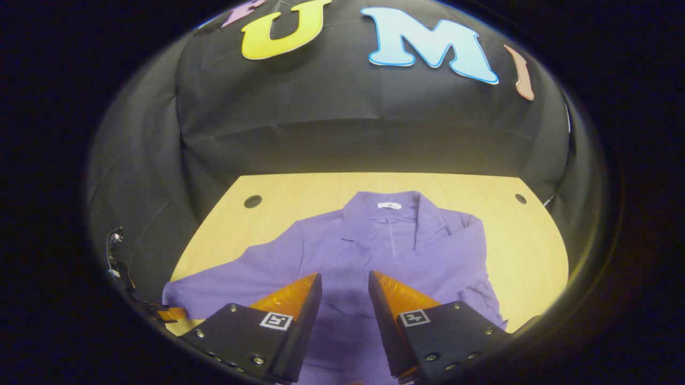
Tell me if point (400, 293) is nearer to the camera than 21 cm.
yep
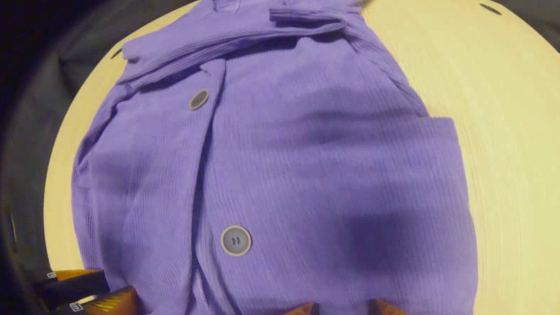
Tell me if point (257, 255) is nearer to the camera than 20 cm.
yep
